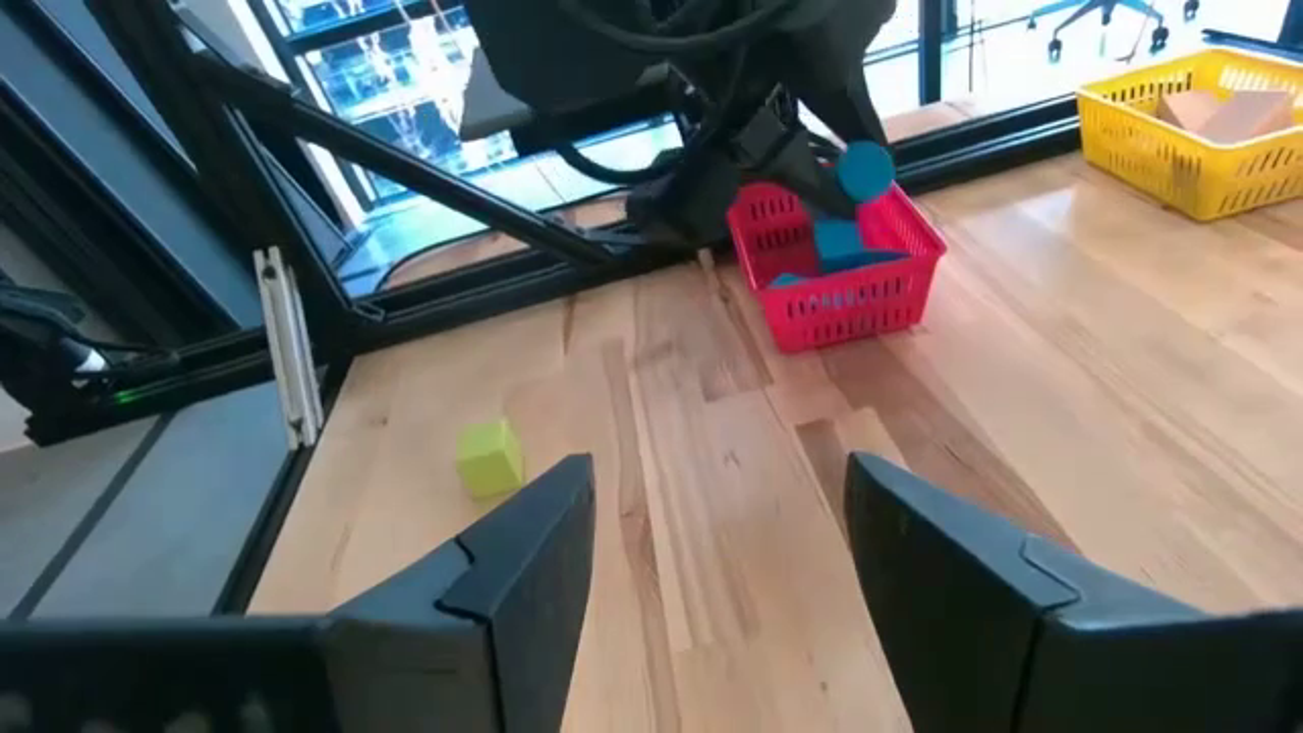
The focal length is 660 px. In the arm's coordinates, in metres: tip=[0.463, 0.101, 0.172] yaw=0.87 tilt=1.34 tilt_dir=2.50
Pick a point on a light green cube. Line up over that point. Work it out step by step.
Light green cube: pixel (491, 461)
Spot straight below the gripper: below the picture
Error right in the picture ≈ -0.146 m
Error up in the picture ≈ 0.193 m
Picture right, in the arm's axes = (cos(yaw), sin(yaw)) = (cos(0.87), sin(0.87)) = (0.645, 0.764)
Picture up, in the arm's axes = (-sin(yaw), cos(yaw)) = (-0.764, 0.645)
Move = error right · picture right + error up · picture up = -0.146 · (0.645, 0.764) + 0.193 · (-0.764, 0.645) = (-0.242, 0.013) m
New position = tip + move = (0.463, 0.101) + (-0.242, 0.013) = (0.221, 0.114) m
Distance to move = √((-0.242)² + 0.013²) = 0.242 m
Lined up before the move (within 0.02 m)? 0.242 ≥ 0.02, so no
